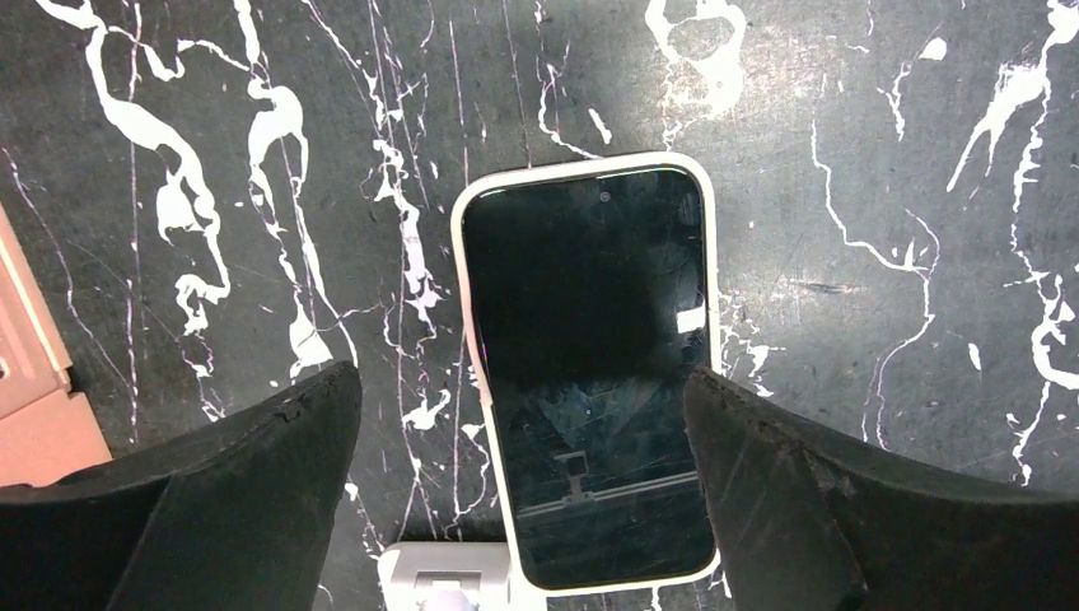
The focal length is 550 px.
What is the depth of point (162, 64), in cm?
16.7
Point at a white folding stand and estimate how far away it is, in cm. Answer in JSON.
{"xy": [437, 575], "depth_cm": 20.3}
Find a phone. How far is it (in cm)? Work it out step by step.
Pixel: (582, 234)
Opposite edges: (480, 390), (716, 361)
Size in pixels = sqrt((716 - 480)^2 + (390 - 361)^2) = 238 px
True size ≈ 7.5 cm
Depth = focal length * true size / size in pixels = 550 * 7.5 / 238 = 17.3 cm
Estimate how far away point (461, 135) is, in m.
0.17
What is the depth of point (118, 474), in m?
0.07
